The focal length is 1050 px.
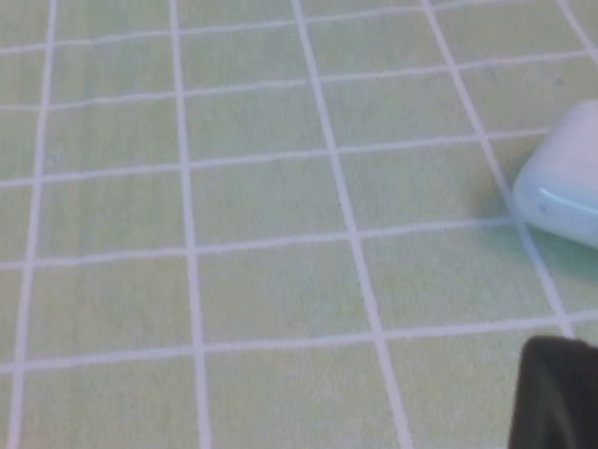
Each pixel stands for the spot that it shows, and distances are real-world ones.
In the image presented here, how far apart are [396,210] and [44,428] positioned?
0.402ft

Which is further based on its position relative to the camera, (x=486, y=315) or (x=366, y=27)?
(x=366, y=27)

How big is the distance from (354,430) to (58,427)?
75mm

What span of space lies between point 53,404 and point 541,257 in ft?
0.46

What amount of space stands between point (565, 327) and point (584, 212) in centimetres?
3.3

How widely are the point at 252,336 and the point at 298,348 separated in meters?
0.01

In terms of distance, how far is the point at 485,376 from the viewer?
277 mm

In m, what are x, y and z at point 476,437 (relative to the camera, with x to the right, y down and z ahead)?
(0.042, 0.051, 0.263)

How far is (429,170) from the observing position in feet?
1.10

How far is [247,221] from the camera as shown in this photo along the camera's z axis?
0.32 m

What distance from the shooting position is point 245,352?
28.4 centimetres

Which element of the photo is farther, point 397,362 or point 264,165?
point 264,165

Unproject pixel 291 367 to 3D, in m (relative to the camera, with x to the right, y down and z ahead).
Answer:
(-0.002, 0.038, 0.280)

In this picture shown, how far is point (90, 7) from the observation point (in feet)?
1.35

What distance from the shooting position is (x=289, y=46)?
38.7 cm

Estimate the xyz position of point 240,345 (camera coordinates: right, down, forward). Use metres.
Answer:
(-0.016, 0.033, 0.286)

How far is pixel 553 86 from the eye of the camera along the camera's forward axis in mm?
362

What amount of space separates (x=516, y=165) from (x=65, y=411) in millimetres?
157

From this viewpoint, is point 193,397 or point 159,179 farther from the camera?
point 159,179

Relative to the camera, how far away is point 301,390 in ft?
0.90

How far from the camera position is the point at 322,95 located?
36.5 centimetres
